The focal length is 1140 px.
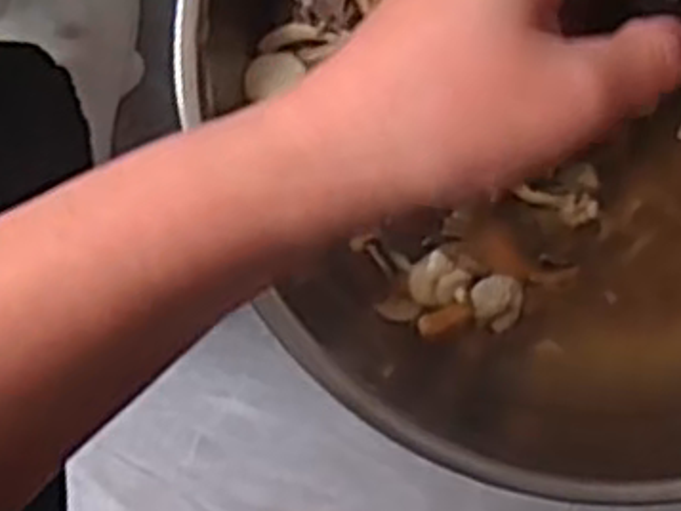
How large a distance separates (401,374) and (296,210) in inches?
9.83

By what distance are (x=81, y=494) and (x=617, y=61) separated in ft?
1.92

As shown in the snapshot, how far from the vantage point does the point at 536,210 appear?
0.49 metres

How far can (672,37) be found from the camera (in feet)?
0.93

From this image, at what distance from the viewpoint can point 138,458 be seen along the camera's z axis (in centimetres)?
77.9

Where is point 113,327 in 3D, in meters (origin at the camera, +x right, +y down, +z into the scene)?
(-0.046, 0.014, 0.260)

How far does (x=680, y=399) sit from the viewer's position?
0.52 meters

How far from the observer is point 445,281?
1.602 ft

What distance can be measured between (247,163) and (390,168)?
32 millimetres

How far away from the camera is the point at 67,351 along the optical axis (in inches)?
10.18

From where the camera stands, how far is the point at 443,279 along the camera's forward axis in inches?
19.23

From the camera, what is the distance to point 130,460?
30.64 inches

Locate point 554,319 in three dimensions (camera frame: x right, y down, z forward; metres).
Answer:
(0.094, 0.028, 0.496)

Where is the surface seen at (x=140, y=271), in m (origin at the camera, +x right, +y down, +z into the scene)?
(-0.041, 0.003, 0.260)

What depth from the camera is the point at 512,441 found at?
531 mm
